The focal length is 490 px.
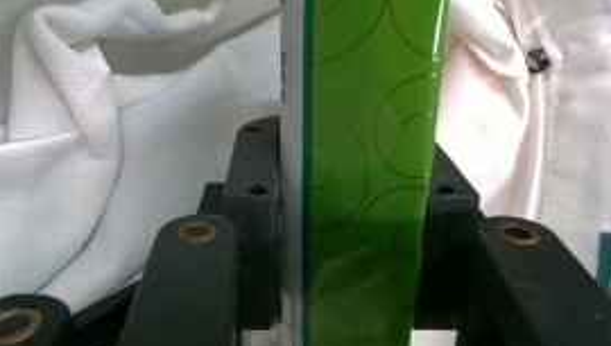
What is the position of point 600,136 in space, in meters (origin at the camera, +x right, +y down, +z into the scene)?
(0.103, -0.013, 0.173)

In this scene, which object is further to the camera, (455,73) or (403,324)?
(455,73)

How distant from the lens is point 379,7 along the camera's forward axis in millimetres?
69

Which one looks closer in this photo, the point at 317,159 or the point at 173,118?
the point at 317,159

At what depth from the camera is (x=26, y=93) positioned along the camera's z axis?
131 millimetres

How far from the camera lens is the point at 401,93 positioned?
0.073m

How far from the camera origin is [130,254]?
0.456 feet

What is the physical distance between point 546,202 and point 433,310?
0.361 ft

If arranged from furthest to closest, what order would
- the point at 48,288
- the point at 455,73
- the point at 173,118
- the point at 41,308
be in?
the point at 455,73 > the point at 173,118 > the point at 48,288 > the point at 41,308

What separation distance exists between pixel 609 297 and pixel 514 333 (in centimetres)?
1.3

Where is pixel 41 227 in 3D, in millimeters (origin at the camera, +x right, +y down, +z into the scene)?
(-69, 14, 127)

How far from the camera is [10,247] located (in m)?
0.123

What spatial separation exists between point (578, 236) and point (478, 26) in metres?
0.081

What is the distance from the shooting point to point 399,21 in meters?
0.070

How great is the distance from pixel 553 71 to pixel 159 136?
0.482ft

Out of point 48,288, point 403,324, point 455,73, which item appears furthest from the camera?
point 455,73

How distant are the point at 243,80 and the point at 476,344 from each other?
0.127 metres

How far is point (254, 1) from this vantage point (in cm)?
18.6

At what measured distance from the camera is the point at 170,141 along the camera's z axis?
0.495ft

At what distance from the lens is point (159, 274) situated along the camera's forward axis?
66 mm

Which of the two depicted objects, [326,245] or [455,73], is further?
[455,73]

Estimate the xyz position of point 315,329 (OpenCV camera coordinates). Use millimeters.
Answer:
(2, 27, 85)

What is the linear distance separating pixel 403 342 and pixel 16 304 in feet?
0.196
